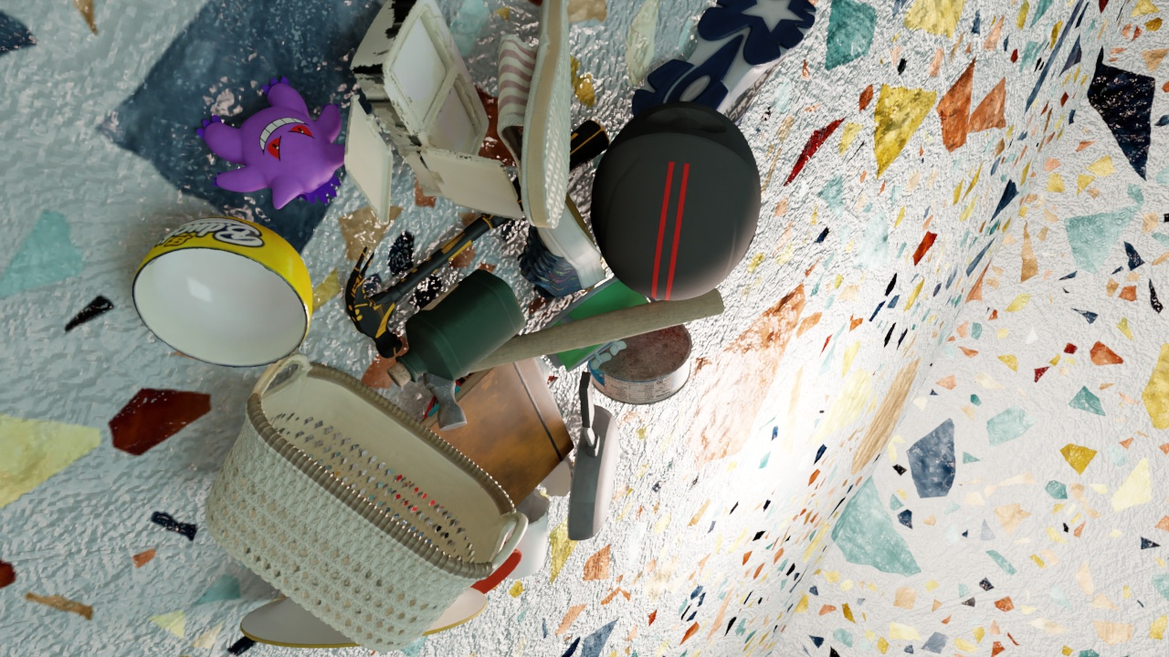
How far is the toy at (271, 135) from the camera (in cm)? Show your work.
Opposite edges: (197, 131), (340, 131)
Real span ≈ 10.1 cm
Span in the image = 340 - 197 = 143 px
Focal length ≈ 840 px
Depth = focal length × real span / span in the image = 840 × 10.1 / 143 = 59.3 cm
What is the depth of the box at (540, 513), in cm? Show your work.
Opposite edges: (568, 453), (525, 577)
Real span ≈ 16.9 cm
Span in the image = √((568 - 525)² + (577 - 453)²) = 131 px
Depth = focal length × real span / span in the image = 840 × 16.9 / 131 = 108.4 cm
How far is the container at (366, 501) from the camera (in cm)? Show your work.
Opposite edges: (222, 465), (478, 613)
Real span ≈ 24.9 cm
Span in the image = √((478 - 222)² + (613 - 465)²) = 296 px
Depth = focal length × real span / span in the image = 840 × 24.9 / 296 = 70.7 cm
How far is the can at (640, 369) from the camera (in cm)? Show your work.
Opposite edges: (589, 371), (692, 345)
Real span ≈ 13.1 cm
Span in the image = √((692 - 589)² + (371 - 345)²) = 106 px
Depth = focal length × real span / span in the image = 840 × 13.1 / 106 = 103.8 cm
